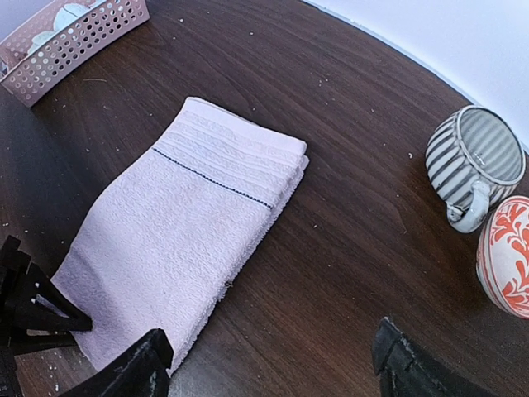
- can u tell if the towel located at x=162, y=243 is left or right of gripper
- Left, that's it.
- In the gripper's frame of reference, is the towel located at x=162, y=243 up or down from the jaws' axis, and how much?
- Move 51mm down.
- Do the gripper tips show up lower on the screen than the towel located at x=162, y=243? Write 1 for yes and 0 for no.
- 1.
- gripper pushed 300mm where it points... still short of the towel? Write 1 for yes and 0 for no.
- 0
